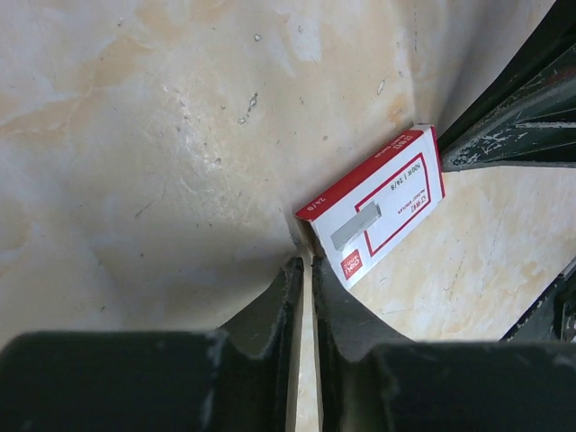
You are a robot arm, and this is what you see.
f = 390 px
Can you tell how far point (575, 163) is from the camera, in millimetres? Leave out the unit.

166

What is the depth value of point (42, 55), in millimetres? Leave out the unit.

92

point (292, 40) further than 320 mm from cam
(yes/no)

no

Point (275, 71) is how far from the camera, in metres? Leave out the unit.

0.128

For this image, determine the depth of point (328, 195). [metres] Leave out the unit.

0.149

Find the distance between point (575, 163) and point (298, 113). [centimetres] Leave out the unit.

12.9

